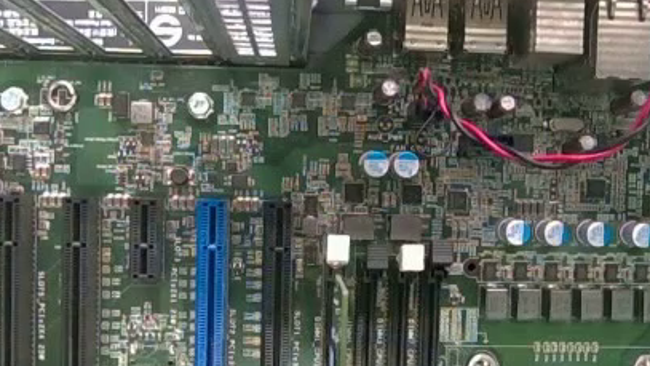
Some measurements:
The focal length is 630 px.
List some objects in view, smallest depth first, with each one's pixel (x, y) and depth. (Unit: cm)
1. black expansion slot: [146, 235]; 19.2 cm
2. silver capacitor: [590, 232]; 19.9 cm
3. silver capacitor: [550, 232]; 20.0 cm

